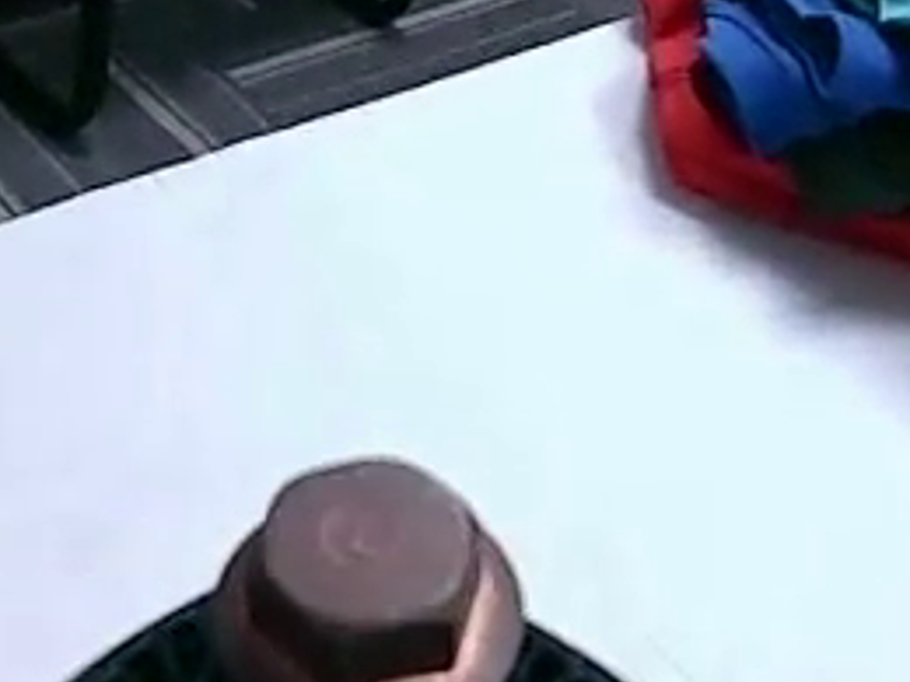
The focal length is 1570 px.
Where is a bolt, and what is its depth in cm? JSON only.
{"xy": [369, 547], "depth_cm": 11.8}
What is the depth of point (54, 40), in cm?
205.2
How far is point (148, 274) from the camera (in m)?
0.457
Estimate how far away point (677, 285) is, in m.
0.471
